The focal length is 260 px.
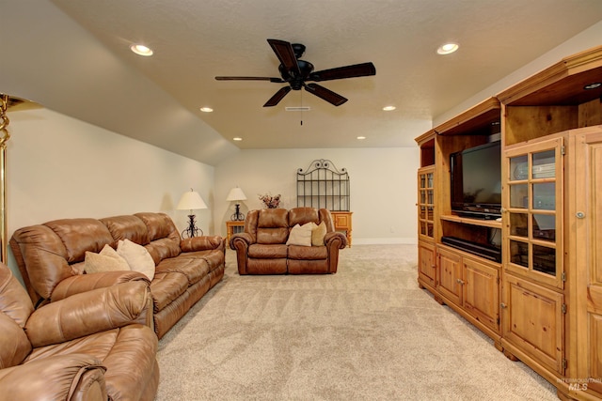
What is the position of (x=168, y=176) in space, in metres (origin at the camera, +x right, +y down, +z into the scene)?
(-2.40, -0.44, 4.65)

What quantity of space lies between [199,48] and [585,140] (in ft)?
9.15

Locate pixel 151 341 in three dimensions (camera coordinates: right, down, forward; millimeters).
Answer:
(-898, 850, 1544)

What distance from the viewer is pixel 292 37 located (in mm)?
2051

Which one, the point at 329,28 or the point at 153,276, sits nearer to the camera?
the point at 329,28

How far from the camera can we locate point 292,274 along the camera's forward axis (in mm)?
4121

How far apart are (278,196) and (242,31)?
4.84 m

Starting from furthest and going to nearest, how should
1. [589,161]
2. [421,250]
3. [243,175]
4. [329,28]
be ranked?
[243,175] → [421,250] → [329,28] → [589,161]

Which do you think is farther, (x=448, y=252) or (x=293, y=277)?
(x=293, y=277)

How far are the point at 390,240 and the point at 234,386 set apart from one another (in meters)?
5.77

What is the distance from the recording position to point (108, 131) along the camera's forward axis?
3246 mm

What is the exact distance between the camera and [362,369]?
186cm

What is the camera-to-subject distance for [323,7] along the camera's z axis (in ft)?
5.65

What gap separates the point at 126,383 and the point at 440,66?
3371 mm

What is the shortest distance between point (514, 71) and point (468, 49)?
82 centimetres

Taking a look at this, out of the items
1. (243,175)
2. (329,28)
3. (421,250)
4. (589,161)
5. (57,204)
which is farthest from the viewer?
(243,175)

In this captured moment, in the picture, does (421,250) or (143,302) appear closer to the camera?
(143,302)

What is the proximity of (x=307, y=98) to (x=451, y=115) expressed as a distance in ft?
7.20

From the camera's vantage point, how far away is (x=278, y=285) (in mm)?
3674

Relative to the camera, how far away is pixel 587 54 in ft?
4.73

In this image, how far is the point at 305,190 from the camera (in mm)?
6809

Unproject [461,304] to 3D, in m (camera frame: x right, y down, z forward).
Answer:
(1.62, 1.05, 2.59)

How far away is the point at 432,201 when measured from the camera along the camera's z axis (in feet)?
10.5
